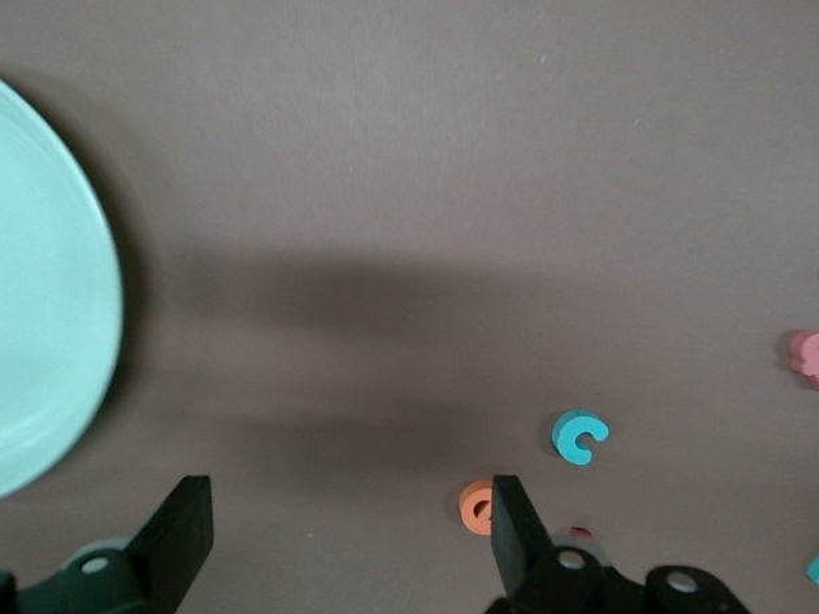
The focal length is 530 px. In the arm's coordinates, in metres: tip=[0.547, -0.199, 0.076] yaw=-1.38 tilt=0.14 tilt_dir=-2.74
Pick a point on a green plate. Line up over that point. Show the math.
Green plate: pixel (32, 284)
Spot straight below the gripper: (357, 384)
Error right in the picture ≈ -0.141 m
Error up in the picture ≈ 0.052 m
Picture right, in the arm's axes = (cos(yaw), sin(yaw)) = (cos(-1.38), sin(-1.38)) = (0.190, -0.982)
Picture up, in the arm's axes = (-sin(yaw), cos(yaw)) = (0.982, 0.190)
Move = error right · picture right + error up · picture up = -0.141 · (0.190, -0.982) + 0.052 · (0.982, 0.190) = (0.024, 0.148) m
New position = tip + move = (0.547, -0.199) + (0.024, 0.148) = (0.571, -0.051) m
Distance to move = √(0.024² + 0.148²) = 0.150 m
Lined up already (within 0.02 m)? 0.150 ≥ 0.02, so no
